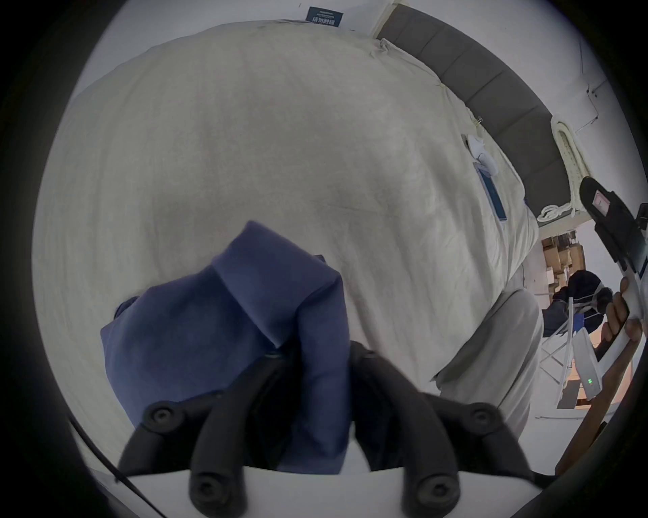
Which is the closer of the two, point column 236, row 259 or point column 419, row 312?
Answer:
point column 236, row 259
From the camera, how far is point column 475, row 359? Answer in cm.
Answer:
24.5 cm
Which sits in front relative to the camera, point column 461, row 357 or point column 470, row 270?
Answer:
point column 470, row 270
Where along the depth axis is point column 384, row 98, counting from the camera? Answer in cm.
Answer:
26.7 cm
